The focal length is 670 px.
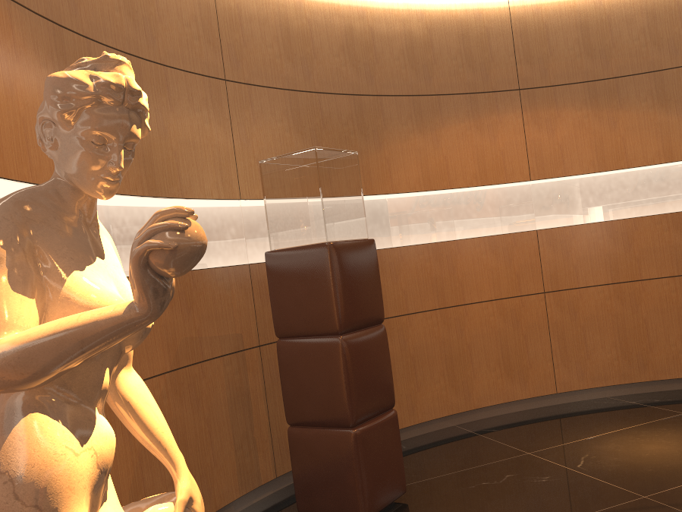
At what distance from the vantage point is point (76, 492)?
1124 millimetres

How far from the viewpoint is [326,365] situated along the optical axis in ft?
11.5

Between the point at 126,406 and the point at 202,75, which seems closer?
the point at 126,406

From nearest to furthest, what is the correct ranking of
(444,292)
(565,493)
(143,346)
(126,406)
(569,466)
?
(126,406) → (143,346) → (565,493) → (569,466) → (444,292)

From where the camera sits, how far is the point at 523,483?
3.81 m

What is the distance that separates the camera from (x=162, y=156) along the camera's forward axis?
145 inches

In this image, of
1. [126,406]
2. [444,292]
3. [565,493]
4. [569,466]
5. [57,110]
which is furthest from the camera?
[444,292]

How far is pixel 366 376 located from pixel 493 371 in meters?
2.09

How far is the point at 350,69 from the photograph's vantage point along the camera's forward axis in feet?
16.3

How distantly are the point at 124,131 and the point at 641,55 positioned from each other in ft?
17.2

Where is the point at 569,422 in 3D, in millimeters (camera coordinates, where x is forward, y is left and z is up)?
(4928, -1688, -1231)

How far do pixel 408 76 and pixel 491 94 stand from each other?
0.73m

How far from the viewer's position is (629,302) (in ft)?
18.0

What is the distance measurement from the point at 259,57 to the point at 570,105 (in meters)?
2.64

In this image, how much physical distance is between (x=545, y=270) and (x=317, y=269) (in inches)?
105

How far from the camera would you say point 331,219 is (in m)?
3.56

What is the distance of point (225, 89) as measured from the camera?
420 cm

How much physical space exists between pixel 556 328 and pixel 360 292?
2512 mm

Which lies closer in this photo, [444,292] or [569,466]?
[569,466]

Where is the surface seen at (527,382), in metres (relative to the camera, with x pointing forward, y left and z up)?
(5.42, -1.51, -1.02)

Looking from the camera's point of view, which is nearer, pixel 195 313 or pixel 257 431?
pixel 195 313

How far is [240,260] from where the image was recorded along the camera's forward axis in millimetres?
4145

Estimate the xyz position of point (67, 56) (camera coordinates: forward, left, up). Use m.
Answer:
(3.08, 1.24, 0.90)
